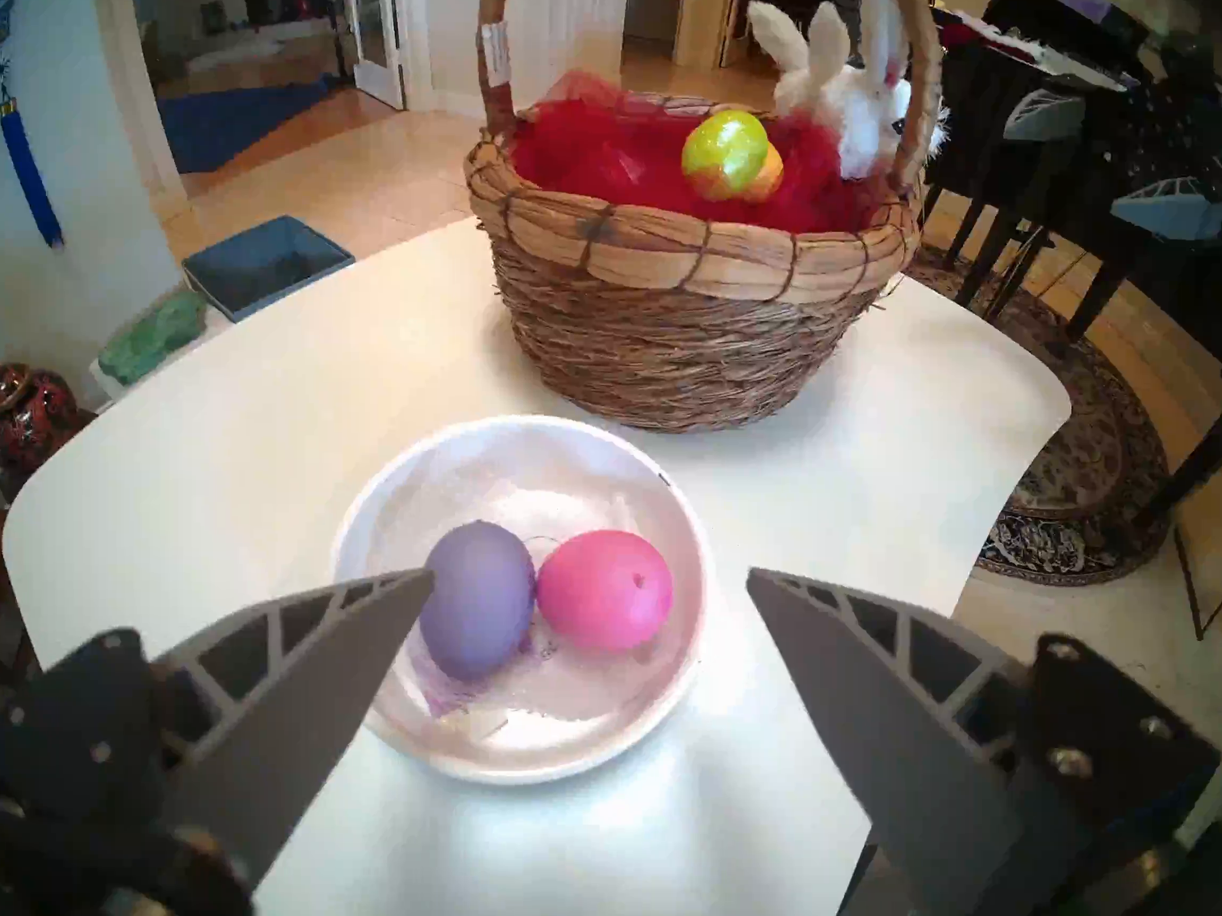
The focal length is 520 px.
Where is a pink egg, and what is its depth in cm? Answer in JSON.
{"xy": [601, 589], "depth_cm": 16.1}
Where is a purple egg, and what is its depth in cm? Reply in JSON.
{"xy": [476, 607], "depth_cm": 16.6}
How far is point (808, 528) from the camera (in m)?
0.258
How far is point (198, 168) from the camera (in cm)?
238.6
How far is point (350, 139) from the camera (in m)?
2.647
